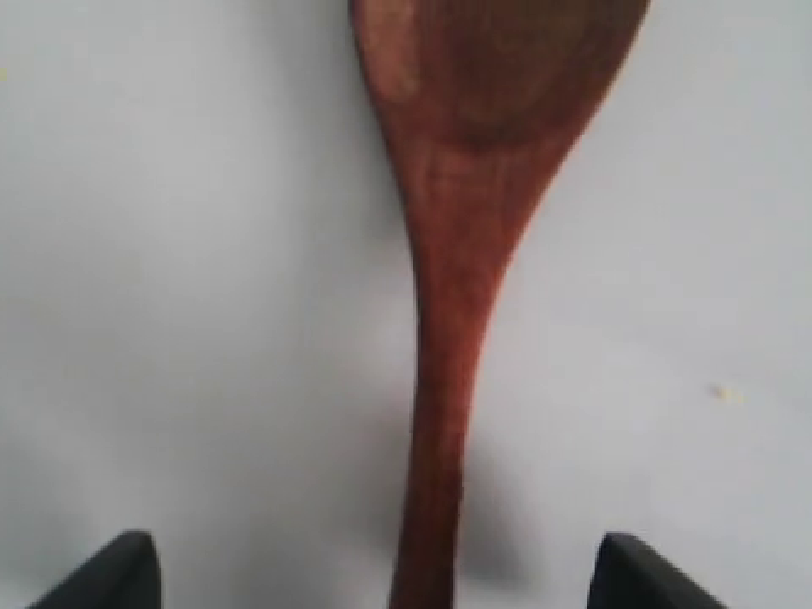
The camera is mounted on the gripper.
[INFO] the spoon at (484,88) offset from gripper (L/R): right by 0.6 inches
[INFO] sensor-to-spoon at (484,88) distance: 4.5 inches
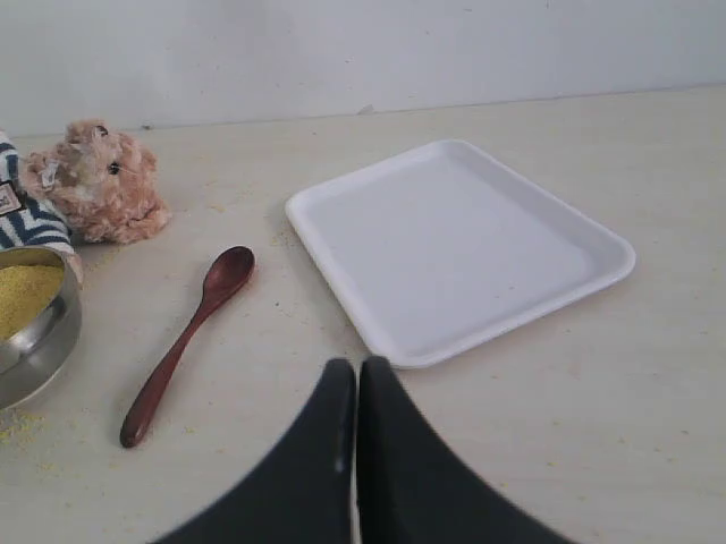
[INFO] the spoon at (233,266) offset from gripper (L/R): left by 3.9 inches
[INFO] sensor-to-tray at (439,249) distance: 17.5 inches
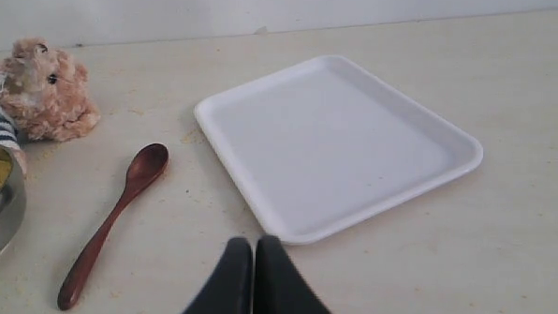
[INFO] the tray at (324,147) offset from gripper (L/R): right by 2.7 inches
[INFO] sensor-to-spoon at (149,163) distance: 17.9 inches
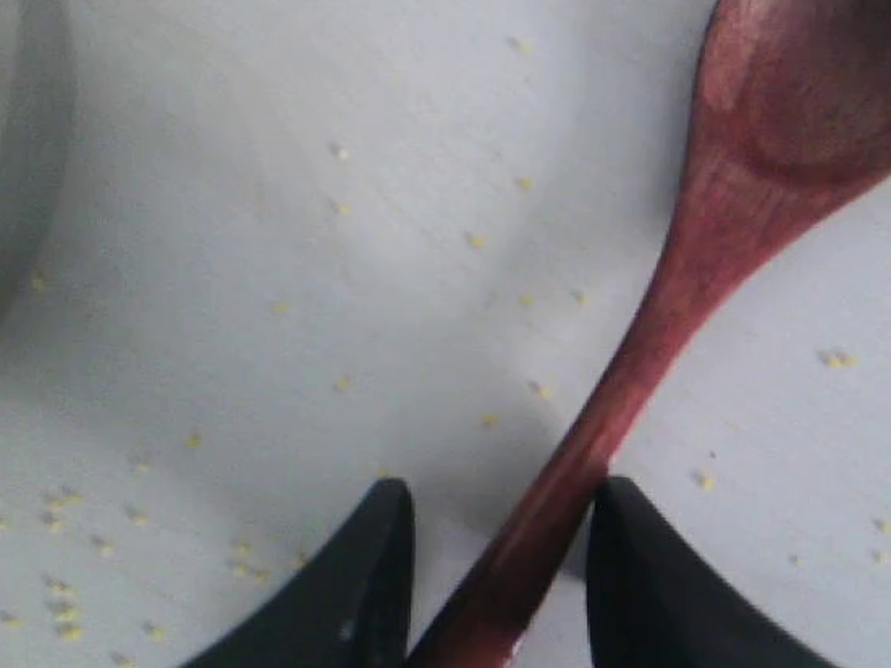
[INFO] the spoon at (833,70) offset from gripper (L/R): right by 1.8 inches
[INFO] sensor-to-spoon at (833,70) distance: 4.5 inches
